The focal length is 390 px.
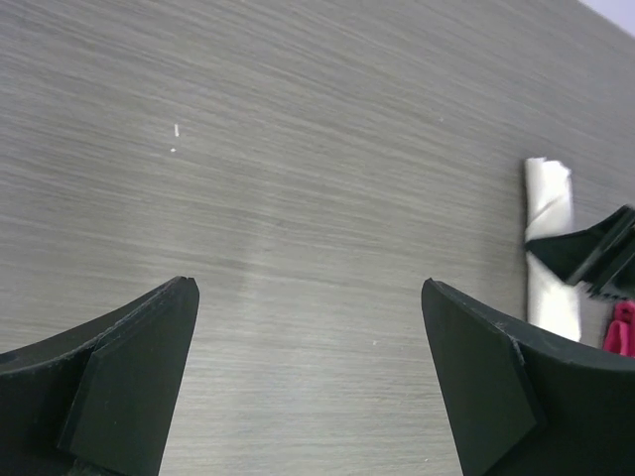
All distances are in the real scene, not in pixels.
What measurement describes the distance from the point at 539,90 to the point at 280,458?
55.2 centimetres

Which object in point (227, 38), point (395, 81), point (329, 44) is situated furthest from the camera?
point (395, 81)

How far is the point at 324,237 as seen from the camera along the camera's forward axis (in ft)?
1.258

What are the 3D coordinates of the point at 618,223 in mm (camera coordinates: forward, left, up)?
(388, -303, 17)

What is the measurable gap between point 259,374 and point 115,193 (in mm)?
196

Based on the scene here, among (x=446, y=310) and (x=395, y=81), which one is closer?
(x=446, y=310)

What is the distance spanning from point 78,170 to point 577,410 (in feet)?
1.120

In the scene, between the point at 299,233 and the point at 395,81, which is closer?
the point at 299,233

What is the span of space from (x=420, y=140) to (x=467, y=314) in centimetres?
36.5

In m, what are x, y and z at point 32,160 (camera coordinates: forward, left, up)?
(0.290, 0.215, 0.060)

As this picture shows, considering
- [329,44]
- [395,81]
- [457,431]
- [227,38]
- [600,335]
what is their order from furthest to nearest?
[600,335]
[395,81]
[329,44]
[227,38]
[457,431]

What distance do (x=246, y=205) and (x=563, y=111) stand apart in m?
0.476

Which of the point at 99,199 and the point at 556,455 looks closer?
the point at 556,455

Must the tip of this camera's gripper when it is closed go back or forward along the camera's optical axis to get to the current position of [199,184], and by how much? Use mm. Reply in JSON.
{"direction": "forward", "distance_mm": 189}

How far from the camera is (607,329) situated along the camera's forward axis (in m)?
0.547

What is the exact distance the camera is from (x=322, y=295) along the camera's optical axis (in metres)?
0.378

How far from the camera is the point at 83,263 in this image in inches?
11.78

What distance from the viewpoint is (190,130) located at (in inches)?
13.30

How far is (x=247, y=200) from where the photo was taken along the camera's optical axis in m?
0.354

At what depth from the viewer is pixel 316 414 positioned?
367 millimetres

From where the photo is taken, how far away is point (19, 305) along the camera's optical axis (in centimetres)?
28.1

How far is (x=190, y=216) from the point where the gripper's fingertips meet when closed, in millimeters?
216

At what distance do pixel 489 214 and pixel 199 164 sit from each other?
0.342 m

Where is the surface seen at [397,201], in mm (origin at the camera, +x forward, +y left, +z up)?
(421, -85, 41)

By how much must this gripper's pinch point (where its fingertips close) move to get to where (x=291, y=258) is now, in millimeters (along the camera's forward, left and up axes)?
(219, 22, 1)

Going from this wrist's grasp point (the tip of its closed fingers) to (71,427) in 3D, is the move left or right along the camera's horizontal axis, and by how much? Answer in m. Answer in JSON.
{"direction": "left", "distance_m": 0.043}

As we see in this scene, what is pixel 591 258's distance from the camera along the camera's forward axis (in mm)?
411
